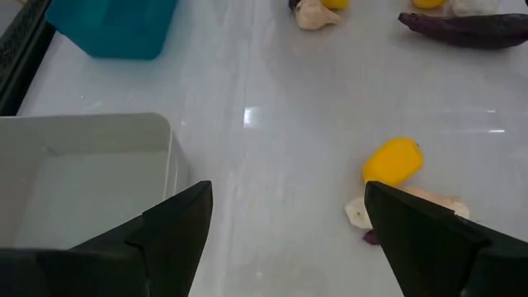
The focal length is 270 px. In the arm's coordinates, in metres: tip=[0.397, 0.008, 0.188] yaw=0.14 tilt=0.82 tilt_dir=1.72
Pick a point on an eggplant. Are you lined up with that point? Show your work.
Eggplant: at (496, 31)
Going straight down, the gripper lands at: (278, 251)
Gap right in the picture ~ 0.284 m
Gap up in the picture ~ 0.260 m
Picture right, in the arm's axes = (cos(yaw), sin(yaw)) = (cos(0.14), sin(0.14)) = (0.990, 0.140)
Picture up, in the arm's axes = (-sin(yaw), cos(yaw)) = (-0.140, 0.990)
Move = gap right * picture right + gap up * picture up = 0.284 * (0.990, 0.140) + 0.260 * (-0.140, 0.990) = (0.245, 0.297) m
Goal = tip + move = (0.397, 0.008) + (0.245, 0.297) = (0.642, 0.305) m
Distance to move = sqrt(0.245**2 + 0.297**2) = 0.385 m
Lined up (within 0.02 m)? 0.385 >= 0.02, so no
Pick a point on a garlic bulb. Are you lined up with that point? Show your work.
Garlic bulb: at (314, 16)
Going straight down, the gripper lands at: (278, 251)
Gap right in the picture ~ 0.054 m
Gap up in the picture ~ 0.300 m
Picture right, in the arm's axes = (cos(yaw), sin(yaw)) = (cos(0.14), sin(0.14)) = (0.990, 0.140)
Picture up, in the arm's axes = (-sin(yaw), cos(yaw)) = (-0.140, 0.990)
Move = gap right * picture right + gap up * picture up = 0.054 * (0.990, 0.140) + 0.300 * (-0.140, 0.990) = (0.011, 0.305) m
Goal = tip + move = (0.397, 0.008) + (0.011, 0.305) = (0.408, 0.313) m
Distance to move = sqrt(0.011**2 + 0.305**2) = 0.305 m
Lined up (within 0.02 m)? 0.305 >= 0.02, so no
